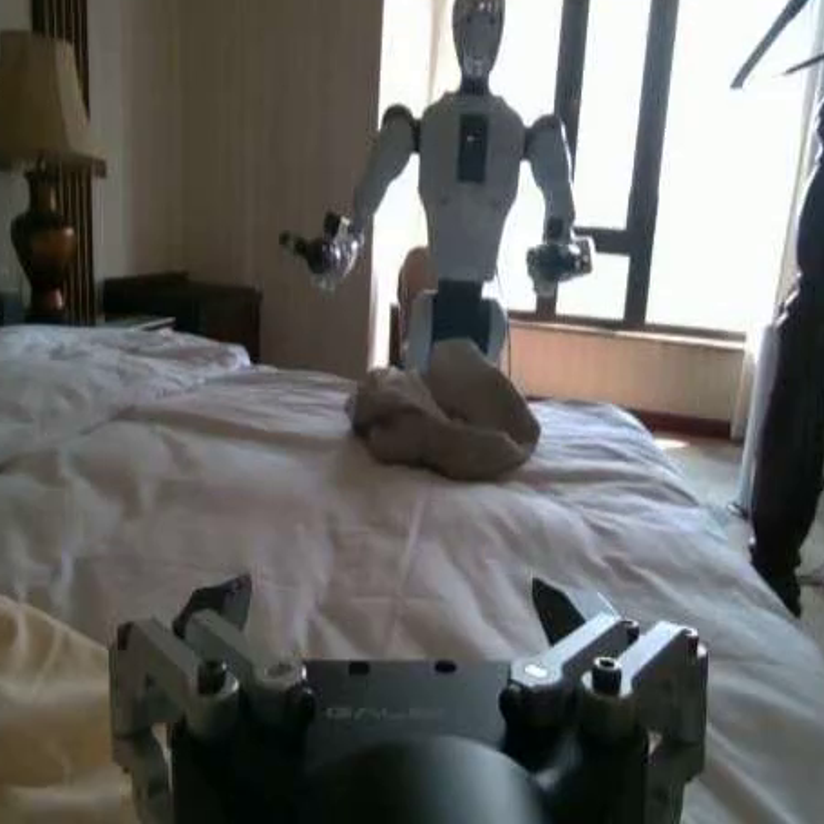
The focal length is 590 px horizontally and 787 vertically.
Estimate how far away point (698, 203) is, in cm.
403.3
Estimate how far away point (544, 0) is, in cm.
407.4
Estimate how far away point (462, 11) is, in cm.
156.4
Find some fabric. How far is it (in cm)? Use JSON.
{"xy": [413, 430], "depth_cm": 100.2}
